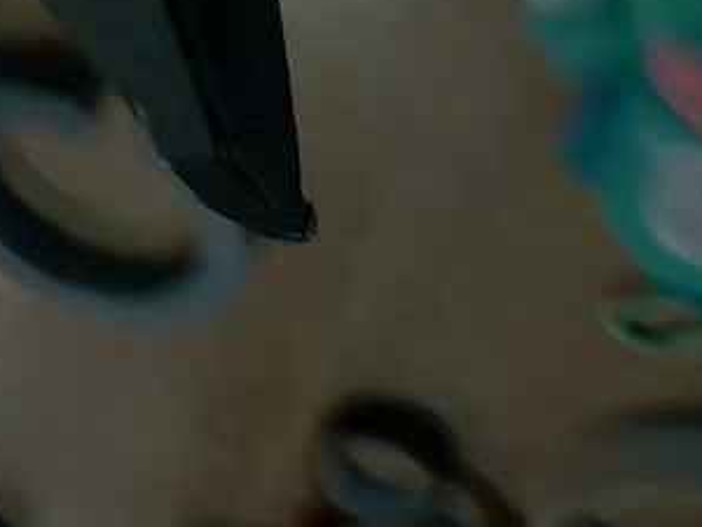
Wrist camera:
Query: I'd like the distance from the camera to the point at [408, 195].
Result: That's 21.3 cm.
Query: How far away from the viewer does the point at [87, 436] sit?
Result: The camera is 31.8 cm from the point at [87, 436].
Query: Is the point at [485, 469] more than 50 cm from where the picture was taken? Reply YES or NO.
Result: NO
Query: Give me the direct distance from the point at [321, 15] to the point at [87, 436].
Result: About 18.7 cm, straight-line.
